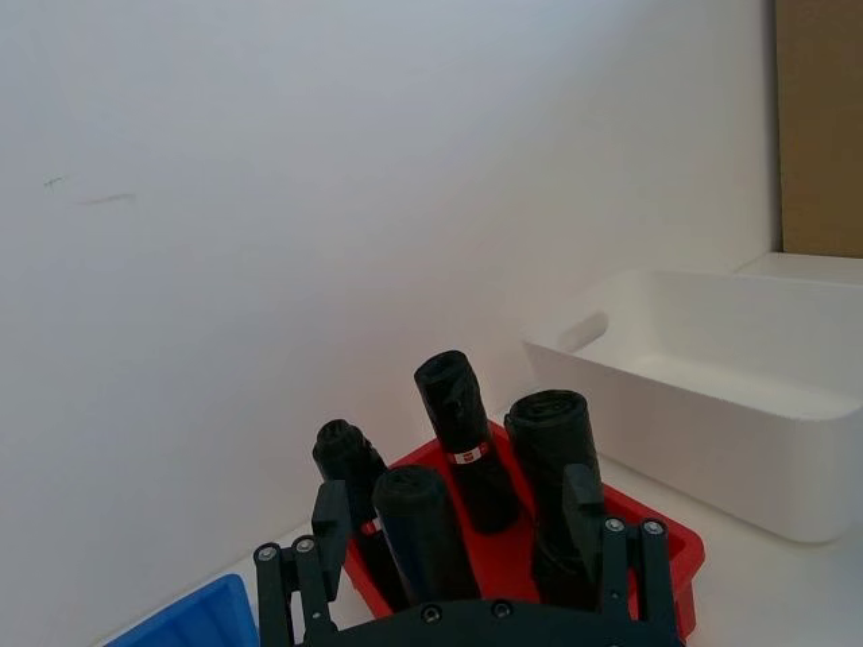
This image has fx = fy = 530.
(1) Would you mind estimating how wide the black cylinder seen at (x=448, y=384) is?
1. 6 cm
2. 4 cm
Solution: 2
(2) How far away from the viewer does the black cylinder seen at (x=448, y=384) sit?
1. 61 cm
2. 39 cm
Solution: 2
